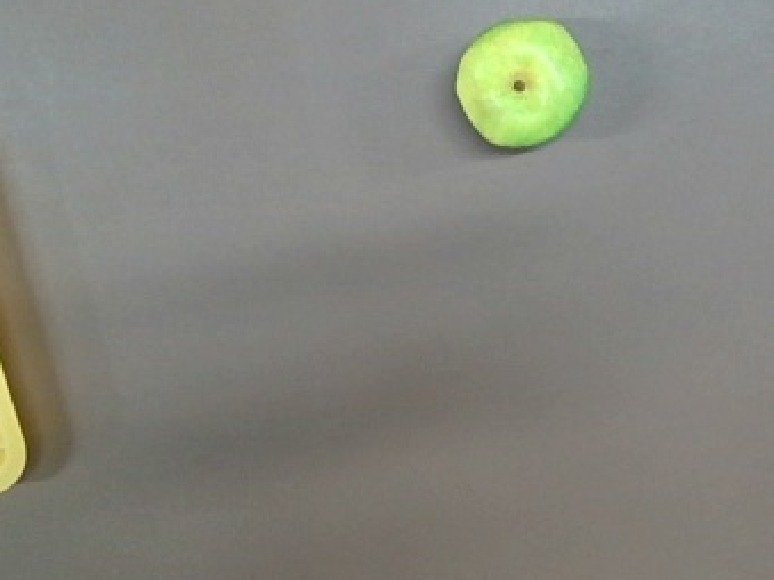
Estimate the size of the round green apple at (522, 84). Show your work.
Actual span ~ 7.6 cm
Edge pixels: (457, 84), (587, 84)
Span in the image = 587 - 457 = 130 px
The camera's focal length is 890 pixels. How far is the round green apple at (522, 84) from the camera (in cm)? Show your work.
Distance from the camera = focal length * actual span / span in the image = 890 * 7.6 / 130 = 52.0 cm
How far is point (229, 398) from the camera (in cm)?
63.0
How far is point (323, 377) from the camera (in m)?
0.625
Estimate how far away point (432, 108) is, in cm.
57.7
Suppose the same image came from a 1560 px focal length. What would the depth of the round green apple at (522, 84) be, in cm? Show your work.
Distance from the camera = focal length * actual span / span in the image = 1560 * 7.6 / 130 = 91.2 cm
